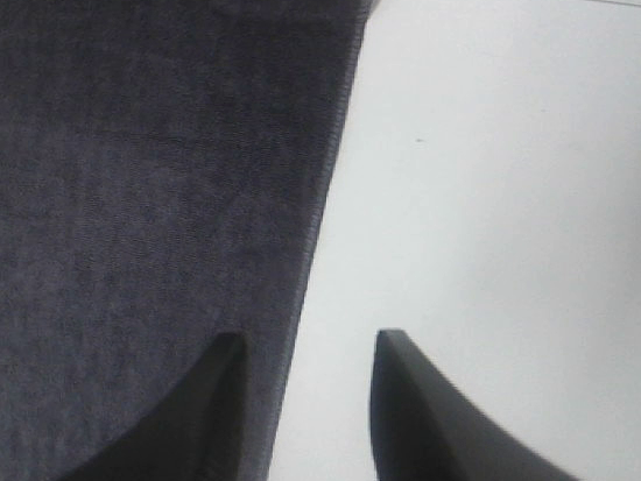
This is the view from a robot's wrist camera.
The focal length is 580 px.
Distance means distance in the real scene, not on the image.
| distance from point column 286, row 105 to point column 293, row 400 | 0.162 meters |
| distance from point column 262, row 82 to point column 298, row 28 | 0.035 meters |
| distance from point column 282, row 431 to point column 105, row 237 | 0.151 meters |
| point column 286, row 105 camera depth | 0.316 meters |
